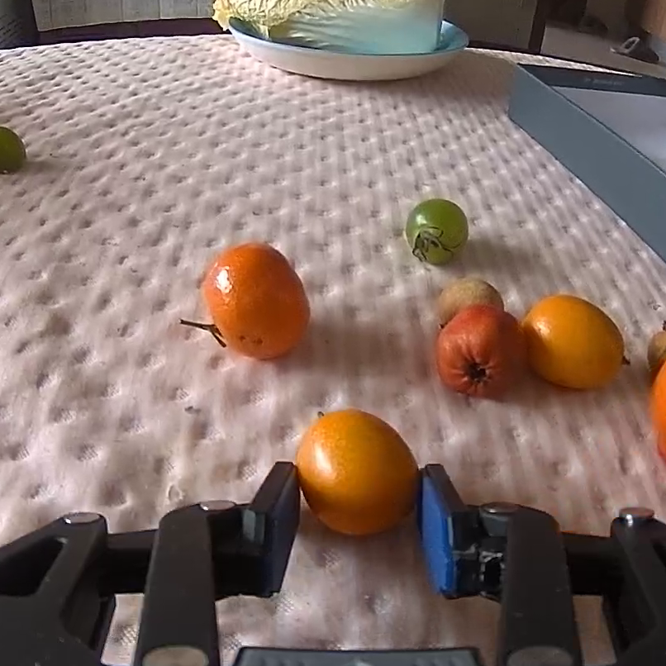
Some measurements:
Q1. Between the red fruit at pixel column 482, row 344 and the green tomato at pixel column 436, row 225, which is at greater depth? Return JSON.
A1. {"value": "green tomato"}

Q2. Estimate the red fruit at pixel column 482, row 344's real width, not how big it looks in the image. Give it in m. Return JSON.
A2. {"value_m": 0.031}

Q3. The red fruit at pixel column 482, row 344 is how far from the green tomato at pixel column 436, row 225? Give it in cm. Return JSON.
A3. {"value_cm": 8.0}

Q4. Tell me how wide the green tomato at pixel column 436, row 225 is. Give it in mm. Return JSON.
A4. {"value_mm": 28}

